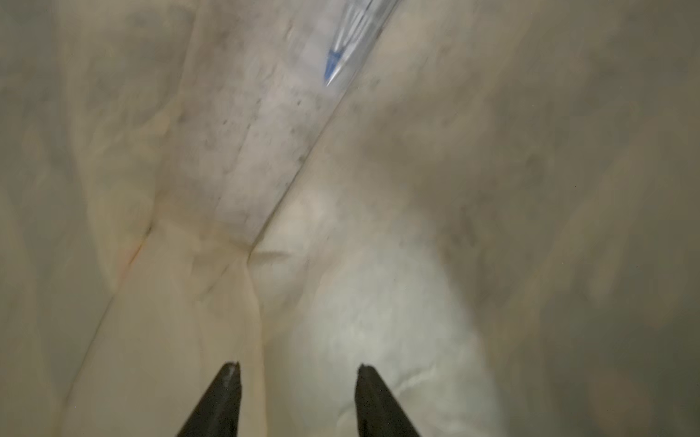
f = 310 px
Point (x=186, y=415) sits 0.19 m from the camera.
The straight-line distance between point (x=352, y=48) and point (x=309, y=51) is 0.03 m.
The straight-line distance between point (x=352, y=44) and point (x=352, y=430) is 0.22 m.
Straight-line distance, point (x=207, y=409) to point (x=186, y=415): 0.15 m.
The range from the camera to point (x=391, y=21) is 0.18 m.
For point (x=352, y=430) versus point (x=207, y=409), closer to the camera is point (x=207, y=409).
